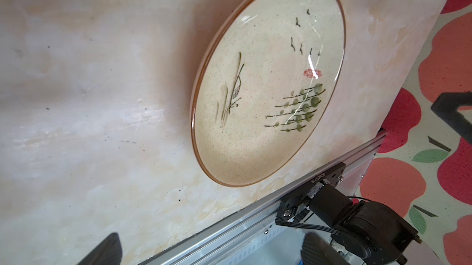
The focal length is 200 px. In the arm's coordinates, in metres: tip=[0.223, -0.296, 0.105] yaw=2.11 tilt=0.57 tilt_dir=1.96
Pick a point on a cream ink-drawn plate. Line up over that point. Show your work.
Cream ink-drawn plate: at (270, 79)
Where the gripper would land: (145, 136)
Offset right in the image ≈ 0.132 m
Offset up in the image ≈ 0.021 m
Image right, in the arm's axes = (cos(yaw), sin(yaw)) = (cos(2.11), sin(2.11)) = (-0.513, 0.858)
Image up, in the arm's axes = (-sin(yaw), cos(yaw)) = (-0.858, -0.513)
Move = offset right * image right + offset up * image up = 0.132 * (-0.513, 0.858) + 0.021 * (-0.858, -0.513) = (-0.086, 0.102) m
Target = tip + move = (0.223, -0.296) + (-0.086, 0.102) = (0.137, -0.194) m
Length of the move = sqrt((-0.086)^2 + 0.102^2) = 0.133 m
Lined up before moving (within 0.02 m)? 0.133 >= 0.02, so no
